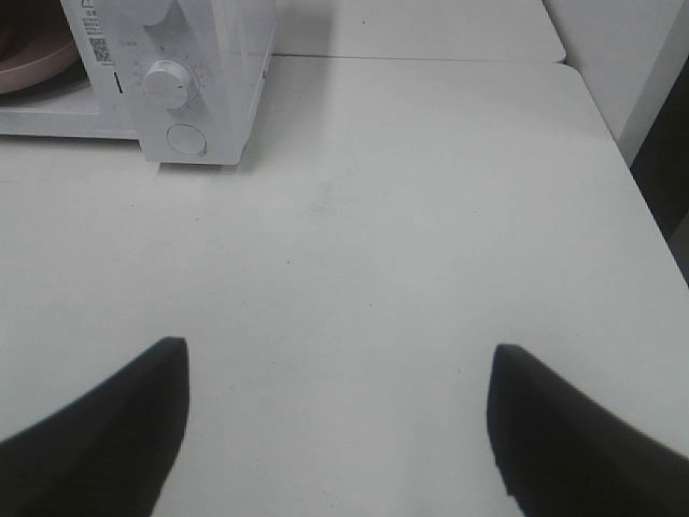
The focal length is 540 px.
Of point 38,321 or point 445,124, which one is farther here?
point 445,124

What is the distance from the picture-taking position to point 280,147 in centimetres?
57.1

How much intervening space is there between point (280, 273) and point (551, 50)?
0.492m

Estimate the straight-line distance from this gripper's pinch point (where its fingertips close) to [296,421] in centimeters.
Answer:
27.0

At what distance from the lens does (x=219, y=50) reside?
440mm

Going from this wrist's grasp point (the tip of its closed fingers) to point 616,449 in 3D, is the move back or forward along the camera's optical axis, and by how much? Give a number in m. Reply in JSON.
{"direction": "back", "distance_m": 0.039}

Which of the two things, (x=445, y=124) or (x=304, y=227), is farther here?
(x=445, y=124)

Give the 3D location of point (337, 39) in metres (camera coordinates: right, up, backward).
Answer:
(-0.009, 0.266, -0.722)

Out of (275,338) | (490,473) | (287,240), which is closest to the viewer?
(490,473)

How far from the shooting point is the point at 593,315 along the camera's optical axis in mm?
431

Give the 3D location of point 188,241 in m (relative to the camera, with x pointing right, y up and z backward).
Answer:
(-0.139, -0.003, -0.481)

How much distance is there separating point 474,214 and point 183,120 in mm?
281

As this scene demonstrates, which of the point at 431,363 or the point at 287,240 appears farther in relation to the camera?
the point at 287,240

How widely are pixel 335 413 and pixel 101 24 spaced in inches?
13.67

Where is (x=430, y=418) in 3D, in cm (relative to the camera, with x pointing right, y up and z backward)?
(5.9, -12.4, -37.3)

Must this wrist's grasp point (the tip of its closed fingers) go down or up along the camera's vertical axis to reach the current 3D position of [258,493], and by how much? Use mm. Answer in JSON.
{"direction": "down", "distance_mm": 129}

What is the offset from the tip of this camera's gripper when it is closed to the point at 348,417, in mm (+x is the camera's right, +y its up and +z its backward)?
(2, -92, -253)

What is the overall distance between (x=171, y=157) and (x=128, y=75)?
8.9cm

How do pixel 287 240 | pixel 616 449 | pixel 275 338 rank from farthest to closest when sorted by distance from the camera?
pixel 287 240
pixel 275 338
pixel 616 449

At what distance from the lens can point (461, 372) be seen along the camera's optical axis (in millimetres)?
397

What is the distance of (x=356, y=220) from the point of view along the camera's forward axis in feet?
1.640

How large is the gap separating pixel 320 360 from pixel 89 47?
314mm

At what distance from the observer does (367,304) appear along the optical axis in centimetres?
43.6

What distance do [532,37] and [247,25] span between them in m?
0.403

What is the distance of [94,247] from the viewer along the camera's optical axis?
47.6cm

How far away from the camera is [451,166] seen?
55.2 cm

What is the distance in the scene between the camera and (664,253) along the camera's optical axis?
476 millimetres
